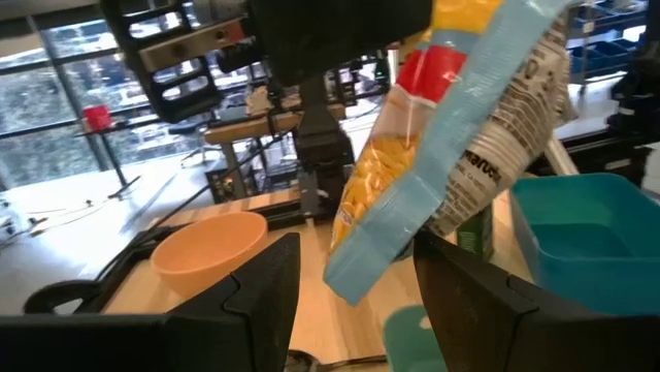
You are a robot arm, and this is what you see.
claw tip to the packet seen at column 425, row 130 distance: 1.6 inches
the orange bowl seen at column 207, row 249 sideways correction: left: 7.7 inches
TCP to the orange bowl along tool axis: 13.2 inches
